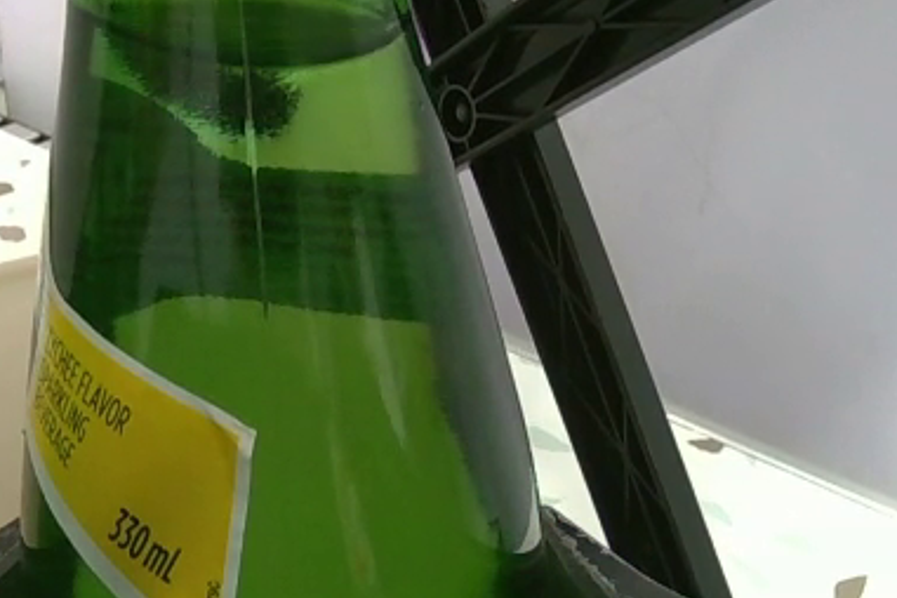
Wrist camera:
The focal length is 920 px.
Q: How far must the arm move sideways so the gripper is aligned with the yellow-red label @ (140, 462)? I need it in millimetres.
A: Roughly 12 millimetres left for the yellow-red label @ (140, 462).
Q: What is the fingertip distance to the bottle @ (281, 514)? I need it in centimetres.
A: 6 centimetres.
